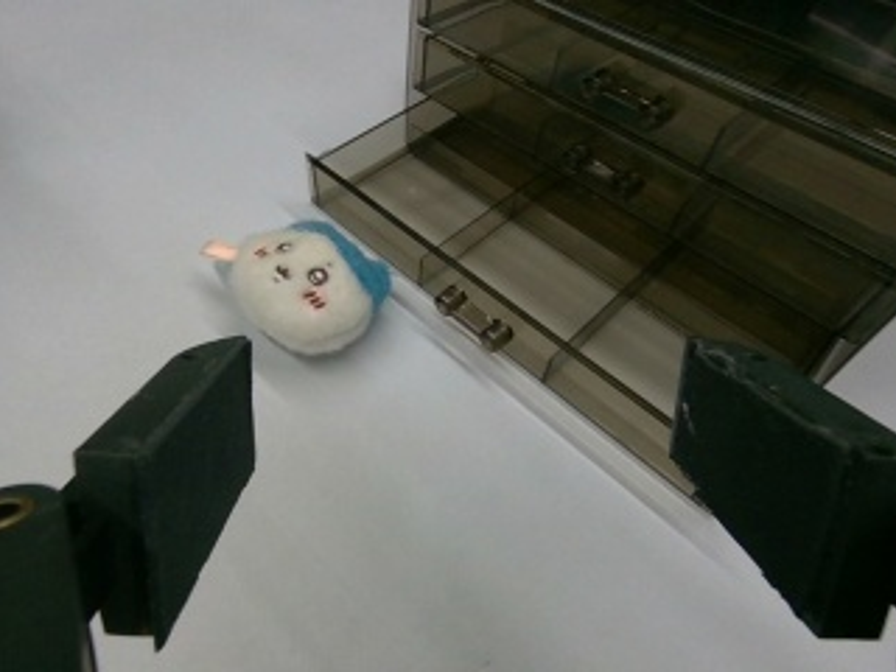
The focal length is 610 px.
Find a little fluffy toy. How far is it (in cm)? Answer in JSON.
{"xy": [309, 287], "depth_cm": 23.3}
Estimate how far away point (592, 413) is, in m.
0.24
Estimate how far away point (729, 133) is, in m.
0.21
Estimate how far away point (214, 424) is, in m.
0.08
